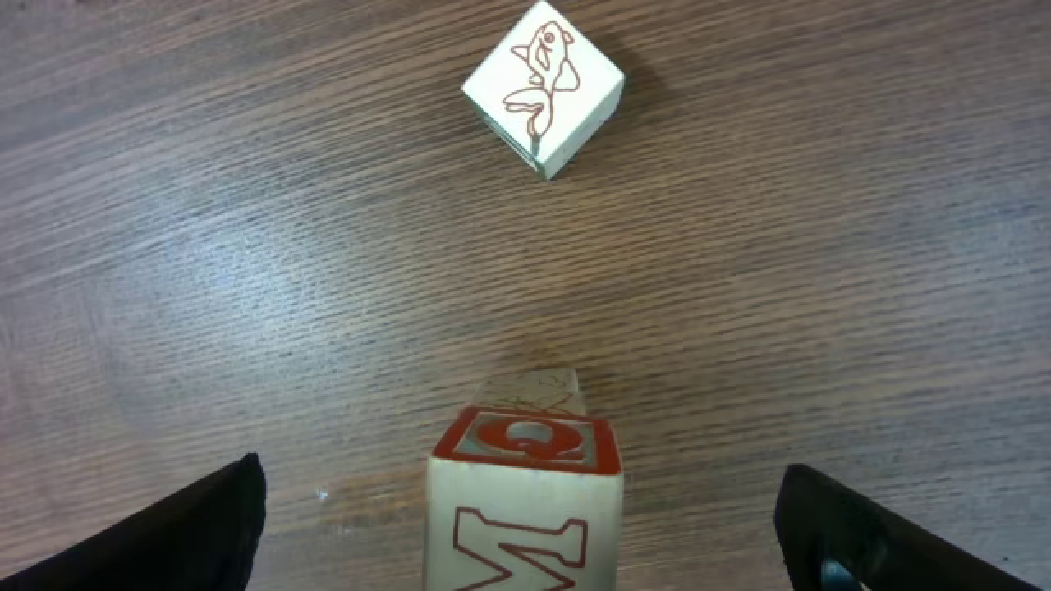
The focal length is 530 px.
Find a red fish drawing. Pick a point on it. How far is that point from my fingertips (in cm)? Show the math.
Where the fingertips would meet: pixel (519, 489), depth ≈ 9.5 cm
Red fish drawing: pixel (546, 54), depth ≈ 13.4 cm
Ahead = object depth − fingertip depth = 13.4 − 9.5 = 3.9 cm
Right of the fingertips ≈ 0.7 cm
Down from the fingertips ≈ -9.5 cm
Distance = √(ahead² + right² + down²) = √(3.9² + 0.7² + (-9.5)²) = 10.3 cm
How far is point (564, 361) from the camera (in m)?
0.17
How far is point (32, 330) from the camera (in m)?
0.19
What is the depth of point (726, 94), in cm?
15.9
